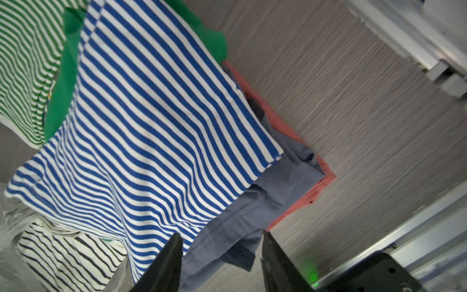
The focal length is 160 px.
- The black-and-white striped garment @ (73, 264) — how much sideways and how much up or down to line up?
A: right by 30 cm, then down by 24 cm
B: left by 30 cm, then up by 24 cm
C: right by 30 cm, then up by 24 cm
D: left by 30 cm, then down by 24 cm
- D
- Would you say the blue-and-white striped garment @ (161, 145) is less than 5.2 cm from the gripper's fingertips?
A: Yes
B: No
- B
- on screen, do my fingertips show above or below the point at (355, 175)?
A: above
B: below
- B
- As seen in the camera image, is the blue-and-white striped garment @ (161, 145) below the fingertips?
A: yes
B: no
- B
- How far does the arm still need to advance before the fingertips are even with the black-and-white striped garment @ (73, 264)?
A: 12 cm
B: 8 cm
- A
